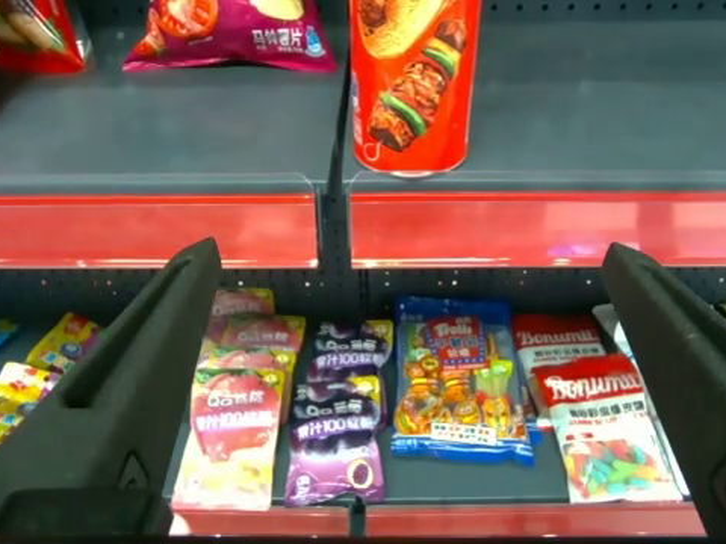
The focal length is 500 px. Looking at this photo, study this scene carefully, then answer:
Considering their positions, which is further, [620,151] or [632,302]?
[620,151]

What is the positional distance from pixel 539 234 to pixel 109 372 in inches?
8.81

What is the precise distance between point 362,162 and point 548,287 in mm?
524

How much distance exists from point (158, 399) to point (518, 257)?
8.35 inches

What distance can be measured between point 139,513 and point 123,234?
23.7cm

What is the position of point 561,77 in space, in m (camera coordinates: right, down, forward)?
(0.145, -0.141, 0.355)

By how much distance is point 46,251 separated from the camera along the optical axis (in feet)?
0.90

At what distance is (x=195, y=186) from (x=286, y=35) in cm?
18.5

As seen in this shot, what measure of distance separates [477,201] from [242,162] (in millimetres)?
131

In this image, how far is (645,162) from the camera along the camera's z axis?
258 millimetres

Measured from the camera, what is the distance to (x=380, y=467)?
55.3 cm

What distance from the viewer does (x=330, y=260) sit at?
0.907ft

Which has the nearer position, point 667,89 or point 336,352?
point 667,89

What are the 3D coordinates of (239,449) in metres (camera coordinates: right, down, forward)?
(-0.142, 0.206, 0.567)

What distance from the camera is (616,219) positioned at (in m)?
0.26

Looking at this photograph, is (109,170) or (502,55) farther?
(502,55)

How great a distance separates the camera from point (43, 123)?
331 millimetres

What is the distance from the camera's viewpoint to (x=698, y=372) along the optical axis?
8.7 cm

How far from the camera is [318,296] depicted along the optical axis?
2.347 ft

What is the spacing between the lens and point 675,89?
1.094ft

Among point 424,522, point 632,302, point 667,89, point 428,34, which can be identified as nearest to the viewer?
point 632,302

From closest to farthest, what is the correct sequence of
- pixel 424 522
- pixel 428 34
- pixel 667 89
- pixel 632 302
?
pixel 632 302, pixel 428 34, pixel 667 89, pixel 424 522

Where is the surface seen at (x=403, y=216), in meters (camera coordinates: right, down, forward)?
(0.021, -0.028, 0.258)
